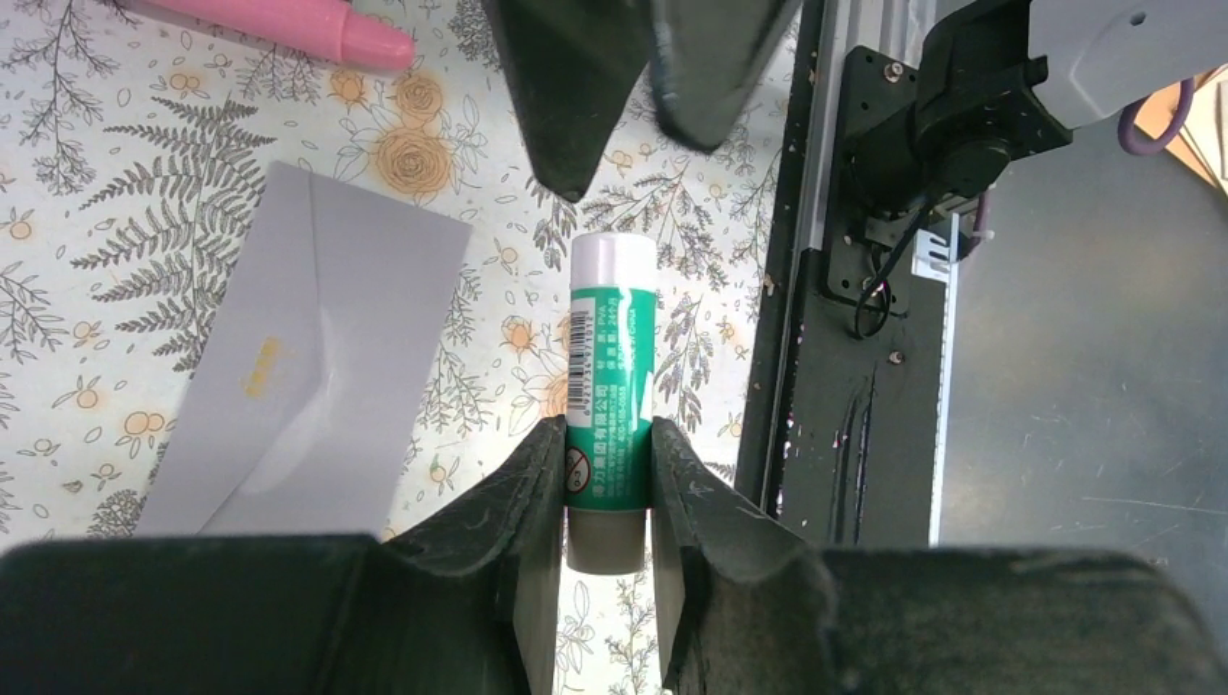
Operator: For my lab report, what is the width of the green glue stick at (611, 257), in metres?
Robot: 0.018 metres
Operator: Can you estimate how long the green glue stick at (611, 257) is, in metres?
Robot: 0.073 metres
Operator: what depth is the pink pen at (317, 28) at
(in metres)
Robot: 0.330 metres
